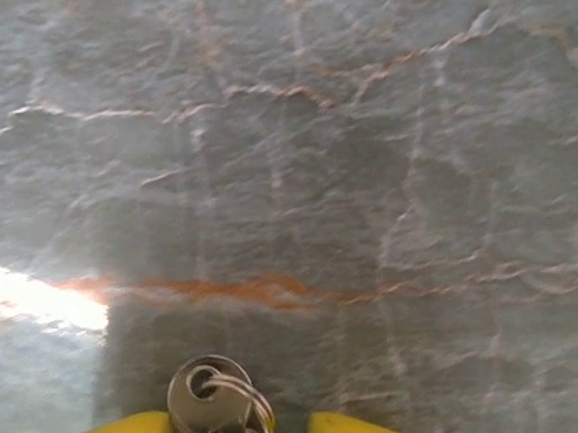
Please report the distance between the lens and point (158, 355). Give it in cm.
8.9 cm, roughly.
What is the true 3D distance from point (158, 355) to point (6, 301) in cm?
The distance is about 2.8 cm.
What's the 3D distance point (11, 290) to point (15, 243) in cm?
Close to 0.8 cm.
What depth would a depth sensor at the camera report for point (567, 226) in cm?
Close to 8.5 cm.
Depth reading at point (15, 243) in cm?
About 8.6 cm.
